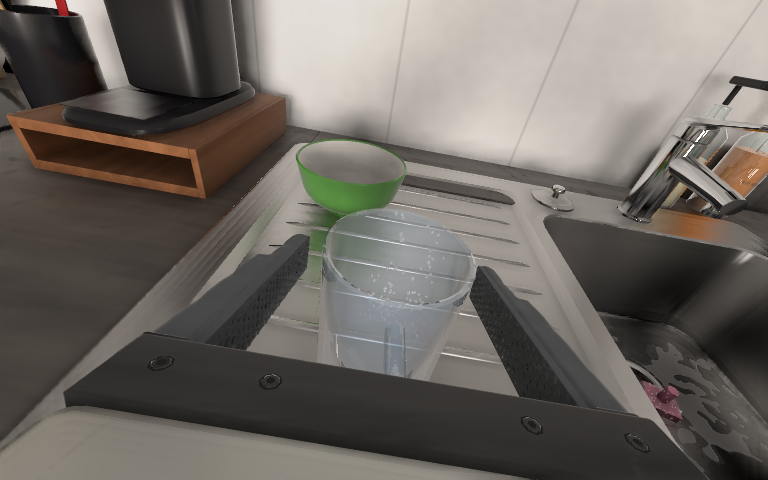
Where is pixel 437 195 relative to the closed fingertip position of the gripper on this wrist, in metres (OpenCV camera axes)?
(0.076, -0.086, 0.253)

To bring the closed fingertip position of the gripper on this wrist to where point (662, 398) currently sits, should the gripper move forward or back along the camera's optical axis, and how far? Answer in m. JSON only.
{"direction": "forward", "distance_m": 0.205}

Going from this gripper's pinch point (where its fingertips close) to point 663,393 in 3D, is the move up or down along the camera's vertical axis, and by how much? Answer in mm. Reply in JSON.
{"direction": "down", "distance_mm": 189}

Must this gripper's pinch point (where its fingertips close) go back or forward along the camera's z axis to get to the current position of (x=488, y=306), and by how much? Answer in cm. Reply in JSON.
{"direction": "back", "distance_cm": 3.5}

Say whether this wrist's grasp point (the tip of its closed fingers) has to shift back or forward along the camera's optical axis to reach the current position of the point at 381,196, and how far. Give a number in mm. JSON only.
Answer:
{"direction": "forward", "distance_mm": 130}

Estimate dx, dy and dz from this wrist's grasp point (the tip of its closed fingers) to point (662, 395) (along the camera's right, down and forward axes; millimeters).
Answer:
(372, 192, 205)

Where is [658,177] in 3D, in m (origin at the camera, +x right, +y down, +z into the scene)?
(0.407, -0.093, 0.451)

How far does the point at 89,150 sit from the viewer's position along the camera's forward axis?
1.249ft

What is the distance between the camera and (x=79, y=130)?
32.0 centimetres

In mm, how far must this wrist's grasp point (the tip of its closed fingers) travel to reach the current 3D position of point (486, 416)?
142

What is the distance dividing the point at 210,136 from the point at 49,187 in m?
0.173

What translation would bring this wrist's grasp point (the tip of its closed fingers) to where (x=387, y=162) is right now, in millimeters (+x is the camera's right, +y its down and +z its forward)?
(0, -122, 199)

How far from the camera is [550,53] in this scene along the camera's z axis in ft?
1.632

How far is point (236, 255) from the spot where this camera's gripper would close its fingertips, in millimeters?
167

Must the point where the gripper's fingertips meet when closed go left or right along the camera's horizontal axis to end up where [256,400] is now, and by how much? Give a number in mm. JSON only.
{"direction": "left", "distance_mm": 31}

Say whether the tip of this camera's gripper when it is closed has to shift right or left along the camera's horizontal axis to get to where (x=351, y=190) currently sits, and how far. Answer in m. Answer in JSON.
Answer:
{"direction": "left", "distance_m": 0.039}

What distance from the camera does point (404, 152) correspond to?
581 mm

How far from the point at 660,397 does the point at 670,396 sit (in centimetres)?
1.3

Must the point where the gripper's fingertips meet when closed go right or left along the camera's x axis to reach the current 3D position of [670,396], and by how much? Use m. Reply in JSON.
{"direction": "right", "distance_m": 0.375}
